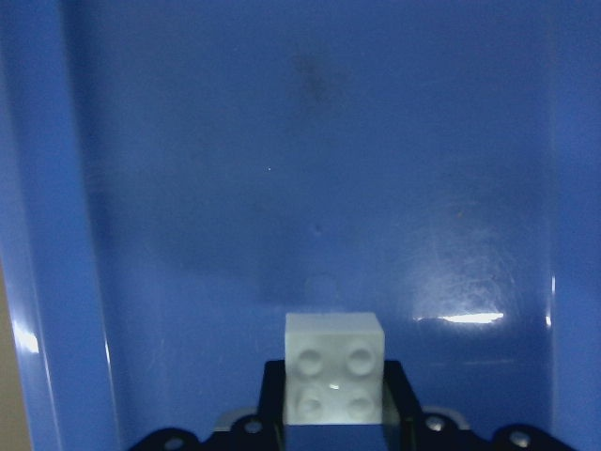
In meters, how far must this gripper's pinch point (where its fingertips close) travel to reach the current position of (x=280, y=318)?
0.05

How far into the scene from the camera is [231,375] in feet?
0.68

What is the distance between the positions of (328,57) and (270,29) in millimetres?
27

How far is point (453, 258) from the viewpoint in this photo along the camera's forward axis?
197mm

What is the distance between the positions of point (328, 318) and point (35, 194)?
126 mm

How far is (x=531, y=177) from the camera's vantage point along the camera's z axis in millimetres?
192

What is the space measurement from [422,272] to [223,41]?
134 millimetres

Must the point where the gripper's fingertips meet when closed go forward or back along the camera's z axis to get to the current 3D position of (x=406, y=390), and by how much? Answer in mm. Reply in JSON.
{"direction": "back", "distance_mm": 26}

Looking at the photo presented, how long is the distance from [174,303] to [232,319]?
0.092 ft

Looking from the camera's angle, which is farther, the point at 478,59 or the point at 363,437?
the point at 363,437

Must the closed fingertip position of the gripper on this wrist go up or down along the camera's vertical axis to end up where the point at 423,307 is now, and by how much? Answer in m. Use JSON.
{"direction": "up", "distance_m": 0.020}

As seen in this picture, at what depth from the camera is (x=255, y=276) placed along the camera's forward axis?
20.0 centimetres

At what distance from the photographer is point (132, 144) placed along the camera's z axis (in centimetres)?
19.2

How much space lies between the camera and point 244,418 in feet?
0.38

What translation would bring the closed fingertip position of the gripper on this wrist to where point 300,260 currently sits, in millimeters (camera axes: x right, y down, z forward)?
(-13, -42, 38)

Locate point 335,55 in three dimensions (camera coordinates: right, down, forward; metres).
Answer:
(0.013, -0.072, 0.186)

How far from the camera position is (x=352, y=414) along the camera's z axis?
0.471 feet

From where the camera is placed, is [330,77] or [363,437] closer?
[330,77]

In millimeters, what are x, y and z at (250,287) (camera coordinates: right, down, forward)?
(-25, 29, 200)

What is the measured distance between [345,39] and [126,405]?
19.7cm

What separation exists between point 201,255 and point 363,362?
0.09 m

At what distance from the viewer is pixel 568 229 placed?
0.20 m

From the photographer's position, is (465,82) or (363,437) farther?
(363,437)

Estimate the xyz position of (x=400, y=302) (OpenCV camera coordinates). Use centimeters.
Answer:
(4.4, 3.6, 20.0)

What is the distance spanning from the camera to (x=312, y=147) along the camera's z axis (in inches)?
7.53
